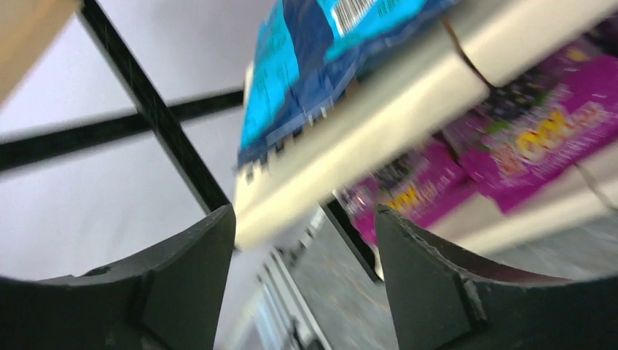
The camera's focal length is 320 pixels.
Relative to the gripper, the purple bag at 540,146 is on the right.
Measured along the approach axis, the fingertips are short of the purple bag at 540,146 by 0.097 m.
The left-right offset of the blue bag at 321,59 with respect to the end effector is 0.010 m to the right.
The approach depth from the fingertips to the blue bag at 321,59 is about 0.086 m.
